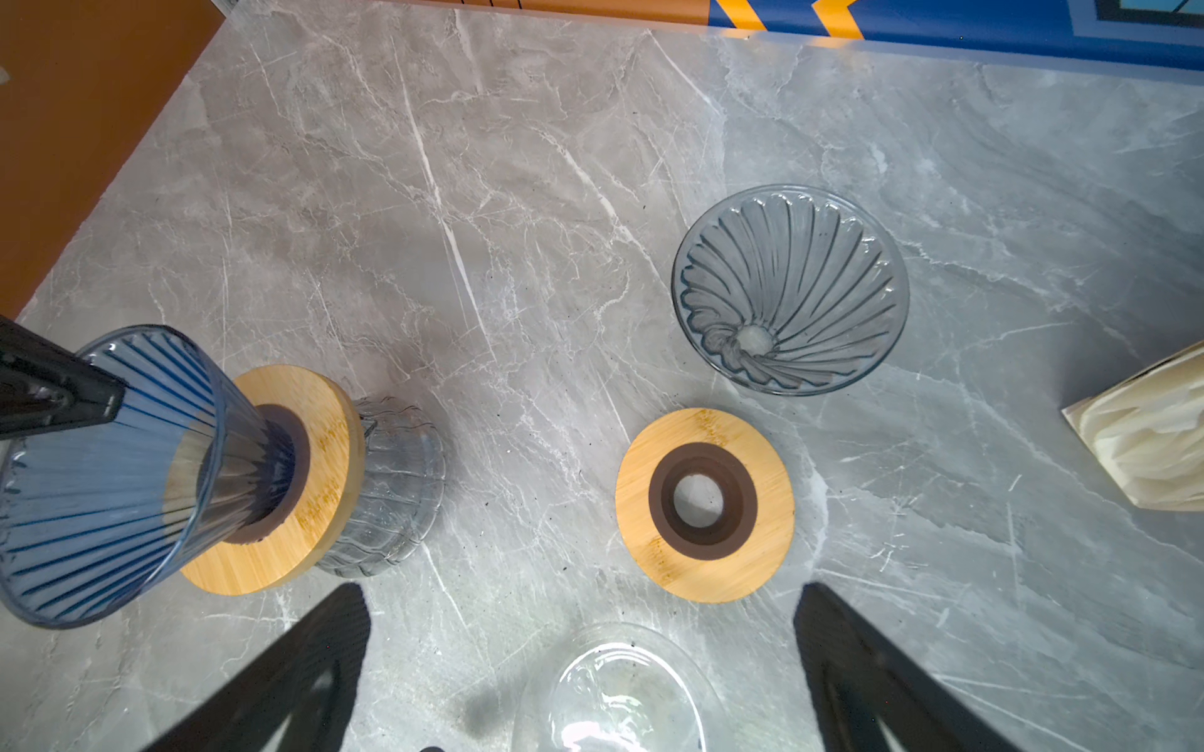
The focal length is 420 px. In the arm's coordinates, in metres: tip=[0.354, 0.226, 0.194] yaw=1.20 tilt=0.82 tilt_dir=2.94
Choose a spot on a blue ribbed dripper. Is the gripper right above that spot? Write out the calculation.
Blue ribbed dripper: at (123, 494)
Spot straight below the gripper: (633, 554)
Error right in the image ≈ -0.200 m
Error up in the image ≈ 0.028 m
Image right, in the arm's axes = (cos(yaw), sin(yaw)) = (cos(1.20), sin(1.20)) = (0.362, 0.932)
Image up, in the arm's axes = (-sin(yaw), cos(yaw)) = (-0.932, 0.362)
Move = error right * image right + error up * image up = -0.200 * (0.362, 0.932) + 0.028 * (-0.932, 0.362) = (-0.098, -0.176) m
Target = tip + move = (0.354, 0.226) + (-0.098, -0.176) = (0.256, 0.050) m
Distance to move = sqrt((-0.098)^2 + (-0.176)^2) = 0.201 m
Lined up (within 0.02 m)? 0.201 >= 0.02, so no
